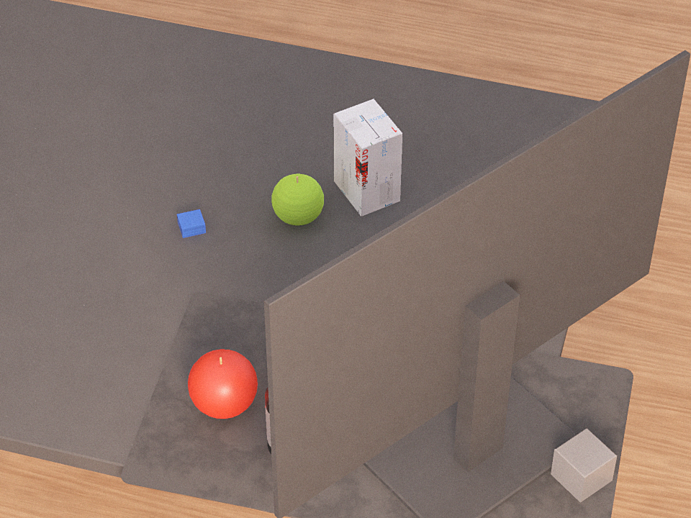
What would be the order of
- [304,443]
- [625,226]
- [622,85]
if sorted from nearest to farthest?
1. [304,443]
2. [625,226]
3. [622,85]

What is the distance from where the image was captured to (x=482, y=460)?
2.039 m

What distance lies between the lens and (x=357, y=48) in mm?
3629

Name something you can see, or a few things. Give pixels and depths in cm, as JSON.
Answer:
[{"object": "block", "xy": [191, 223], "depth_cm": 229.5}, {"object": "cube", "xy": [583, 465], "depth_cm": 198.9}]

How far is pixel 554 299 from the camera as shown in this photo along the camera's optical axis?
1.976 m

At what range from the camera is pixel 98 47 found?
2.557 m

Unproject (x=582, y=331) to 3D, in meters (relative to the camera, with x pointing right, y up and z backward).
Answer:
(0.420, -0.128, -3.111)

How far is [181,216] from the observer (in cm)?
230.4

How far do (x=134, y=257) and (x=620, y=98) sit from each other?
0.746 meters

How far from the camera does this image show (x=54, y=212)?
2330 mm

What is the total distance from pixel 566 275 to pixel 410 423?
24.1cm

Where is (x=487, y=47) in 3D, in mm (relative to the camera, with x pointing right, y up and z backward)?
(294, 438, -3633)

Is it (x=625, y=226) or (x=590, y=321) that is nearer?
(x=625, y=226)

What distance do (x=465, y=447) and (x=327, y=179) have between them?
0.515 m

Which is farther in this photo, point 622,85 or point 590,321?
point 622,85

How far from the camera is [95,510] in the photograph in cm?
285.0

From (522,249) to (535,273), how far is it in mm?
61

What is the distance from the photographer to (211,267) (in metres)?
2.264
